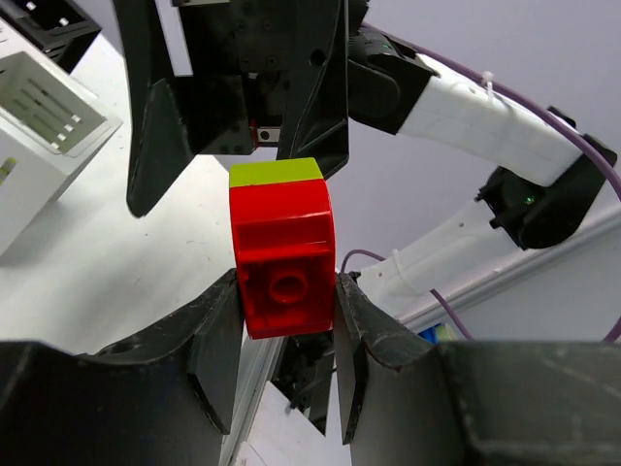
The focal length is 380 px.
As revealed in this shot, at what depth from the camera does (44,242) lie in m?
0.367

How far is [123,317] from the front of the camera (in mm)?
389

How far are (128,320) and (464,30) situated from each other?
657 mm

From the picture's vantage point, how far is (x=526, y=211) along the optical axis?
0.392 m

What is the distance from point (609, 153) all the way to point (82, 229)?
524 millimetres

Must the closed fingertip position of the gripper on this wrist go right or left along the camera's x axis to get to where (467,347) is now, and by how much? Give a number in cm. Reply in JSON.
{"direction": "right", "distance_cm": 2.0}

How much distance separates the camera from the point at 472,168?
2.379 feet

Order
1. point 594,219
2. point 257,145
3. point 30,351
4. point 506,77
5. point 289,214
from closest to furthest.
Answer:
1. point 30,351
2. point 289,214
3. point 257,145
4. point 506,77
5. point 594,219

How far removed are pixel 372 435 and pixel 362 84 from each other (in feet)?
0.820

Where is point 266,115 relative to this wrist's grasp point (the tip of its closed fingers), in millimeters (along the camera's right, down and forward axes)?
(-18, -93, 89)

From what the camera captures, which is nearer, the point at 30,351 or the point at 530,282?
the point at 30,351

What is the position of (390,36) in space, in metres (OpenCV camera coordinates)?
(0.074, -0.169, 0.319)

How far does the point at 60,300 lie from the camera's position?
1.144ft

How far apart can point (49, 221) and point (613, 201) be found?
2.857ft

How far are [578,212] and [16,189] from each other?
501mm

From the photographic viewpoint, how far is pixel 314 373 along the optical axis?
0.574 m

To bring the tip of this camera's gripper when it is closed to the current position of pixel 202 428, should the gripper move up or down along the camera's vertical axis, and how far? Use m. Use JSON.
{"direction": "down", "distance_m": 0.027}

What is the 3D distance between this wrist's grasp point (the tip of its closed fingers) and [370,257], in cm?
71.0

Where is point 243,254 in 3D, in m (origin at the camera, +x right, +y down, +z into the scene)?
(-0.019, 0.006, 0.122)

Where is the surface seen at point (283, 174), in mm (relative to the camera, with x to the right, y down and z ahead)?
(-7, -21, 129)

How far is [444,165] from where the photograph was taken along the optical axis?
0.729 meters

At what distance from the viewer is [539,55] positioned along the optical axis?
622mm

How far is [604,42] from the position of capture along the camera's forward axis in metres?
0.603

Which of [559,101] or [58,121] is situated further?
[559,101]

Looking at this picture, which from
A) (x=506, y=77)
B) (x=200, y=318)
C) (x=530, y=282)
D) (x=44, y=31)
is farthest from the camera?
(x=530, y=282)

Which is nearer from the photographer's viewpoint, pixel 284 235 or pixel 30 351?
pixel 30 351

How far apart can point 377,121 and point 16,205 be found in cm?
28.4
